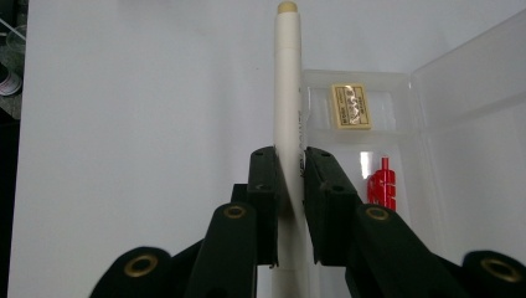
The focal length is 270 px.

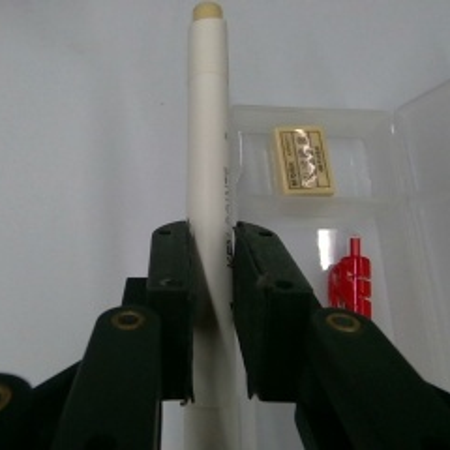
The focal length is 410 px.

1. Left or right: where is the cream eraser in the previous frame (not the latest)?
right
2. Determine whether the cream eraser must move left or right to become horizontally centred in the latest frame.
left
